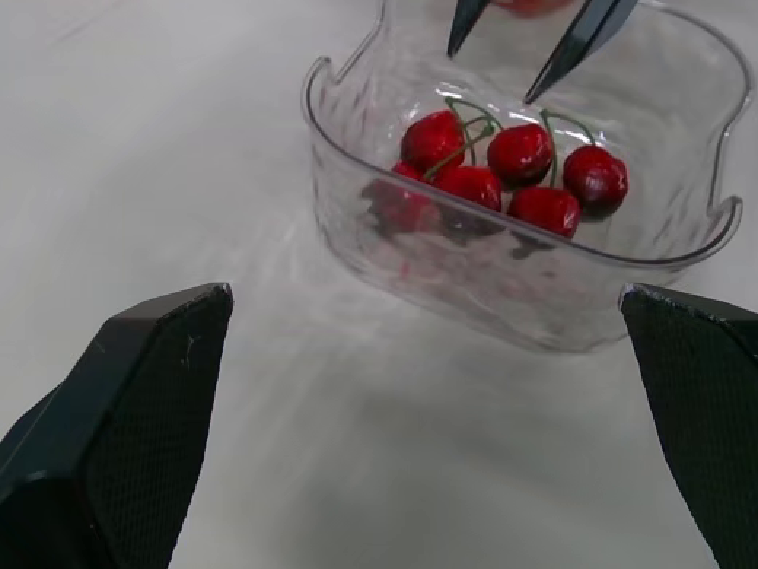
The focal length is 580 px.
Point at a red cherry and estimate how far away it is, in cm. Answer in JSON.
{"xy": [521, 153], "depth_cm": 25.4}
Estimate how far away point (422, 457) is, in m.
0.194
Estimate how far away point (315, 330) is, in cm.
22.1
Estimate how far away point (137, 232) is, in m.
0.241
